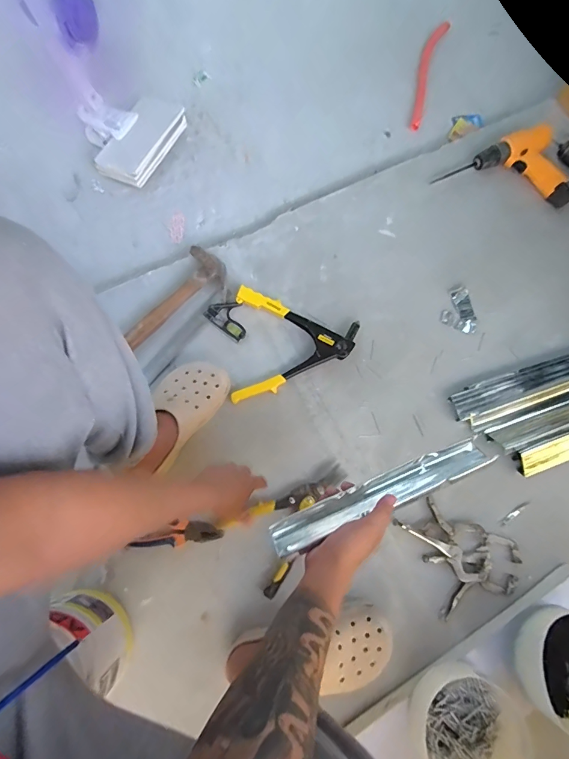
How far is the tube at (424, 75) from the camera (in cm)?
104.7
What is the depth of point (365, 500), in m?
0.509
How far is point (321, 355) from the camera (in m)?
0.761
